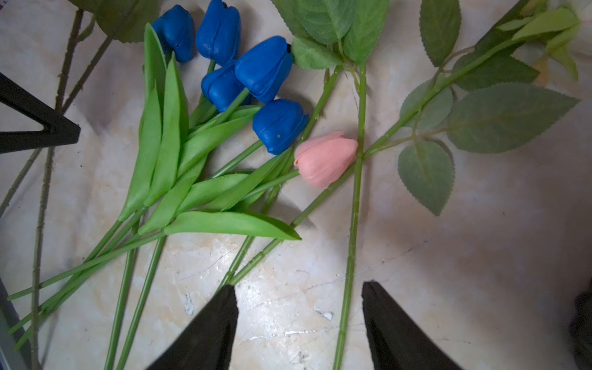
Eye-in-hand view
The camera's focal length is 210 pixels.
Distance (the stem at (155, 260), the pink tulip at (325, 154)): 0.173 meters
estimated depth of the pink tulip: 0.139 meters
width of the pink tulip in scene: 0.039 meters
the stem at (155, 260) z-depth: 0.184 meters
